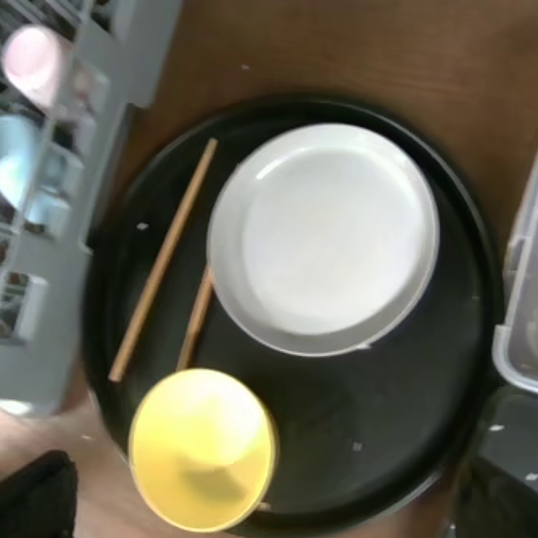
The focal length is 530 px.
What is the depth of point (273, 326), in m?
0.437
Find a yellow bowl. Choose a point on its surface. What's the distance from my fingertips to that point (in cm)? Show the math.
Where the fingertips would meet: at (260, 480), depth ~ 9.5 cm
Yellow bowl: at (203, 437), depth ~ 44.1 cm
Ahead = object depth - fingertip depth = 44.1 - 9.5 = 34.6 cm
Right of the fingertips ~ -4.8 cm
Down from the fingertips ~ 9.1 cm
Straight-line distance = sqrt(ahead**2 + right**2 + down**2) = sqrt(34.6**2 + (-4.8)**2 + 9.1**2) = 36.1 cm
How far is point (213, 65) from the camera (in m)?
0.509
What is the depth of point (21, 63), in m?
0.452
